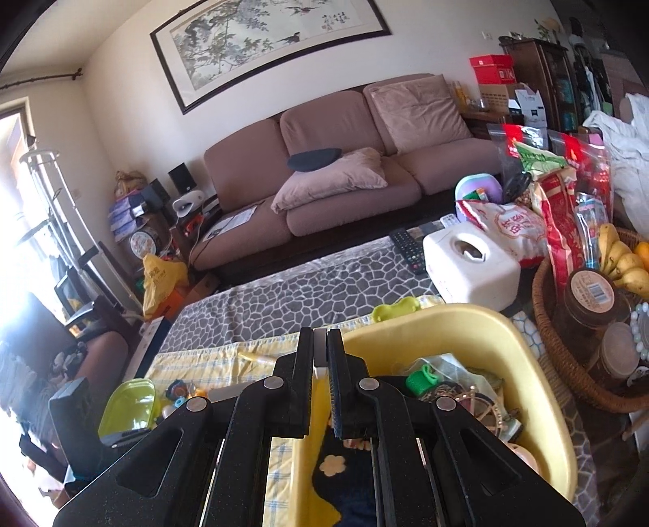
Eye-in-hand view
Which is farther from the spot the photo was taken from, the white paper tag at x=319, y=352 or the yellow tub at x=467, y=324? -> yellow tub
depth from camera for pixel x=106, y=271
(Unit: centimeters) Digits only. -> 136.7
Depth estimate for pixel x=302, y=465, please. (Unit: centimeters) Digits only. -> 15.2
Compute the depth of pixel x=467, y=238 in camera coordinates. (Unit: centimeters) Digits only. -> 38.3
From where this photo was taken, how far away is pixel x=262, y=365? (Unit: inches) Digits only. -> 18.0
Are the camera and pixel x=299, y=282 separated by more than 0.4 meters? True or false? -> True.
